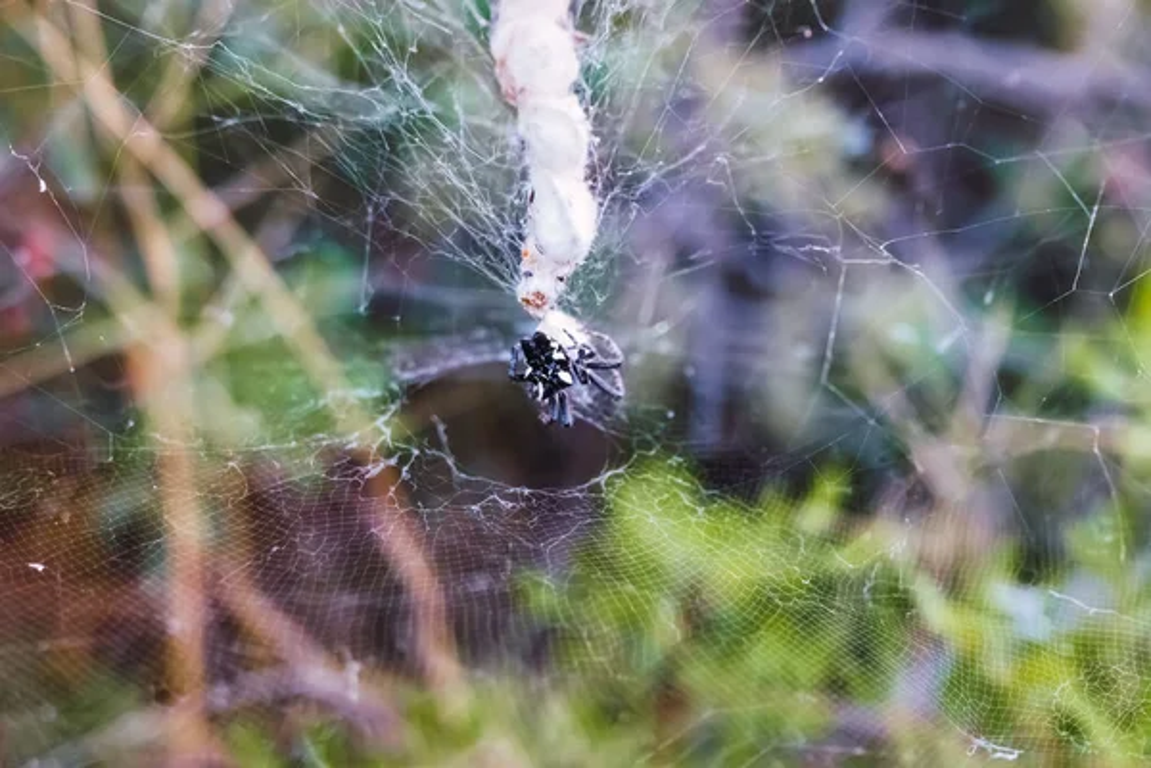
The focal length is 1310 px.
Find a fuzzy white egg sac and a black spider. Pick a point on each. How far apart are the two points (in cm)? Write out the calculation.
Fuzzy white egg sac: pixel (563, 217), depth ≈ 13.2 cm
Black spider: pixel (559, 371), depth ≈ 14.2 cm
Gap in the image plane ≈ 1.5 cm
Depth gap = 14.2 − 13.2 = 1.0 cm
Straight-line distance = √(gap in the image plane² + depth gap²) = √(1.5² + 1.0²) = 1.8 cm
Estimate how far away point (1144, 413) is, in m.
0.14
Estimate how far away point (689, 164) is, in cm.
13.9
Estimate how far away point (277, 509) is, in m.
0.13
